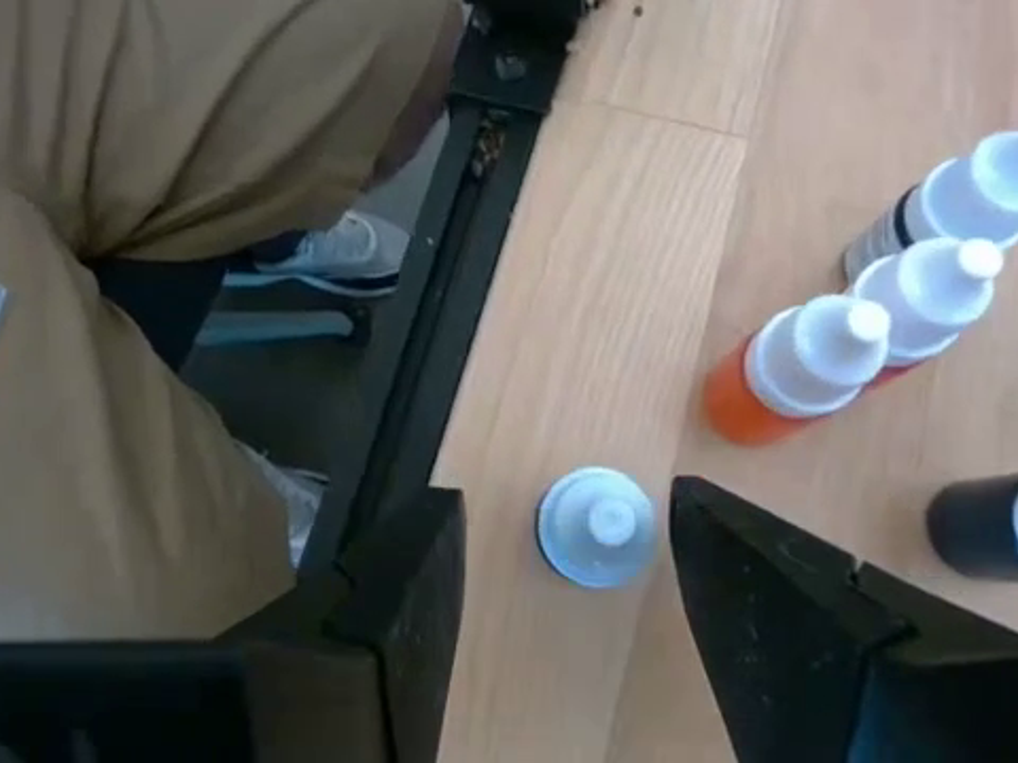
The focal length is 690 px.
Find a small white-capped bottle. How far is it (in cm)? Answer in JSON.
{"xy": [932, 282], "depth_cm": 9.7}
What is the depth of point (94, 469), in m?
0.378
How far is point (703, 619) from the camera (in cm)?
9.3
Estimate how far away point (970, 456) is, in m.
0.131
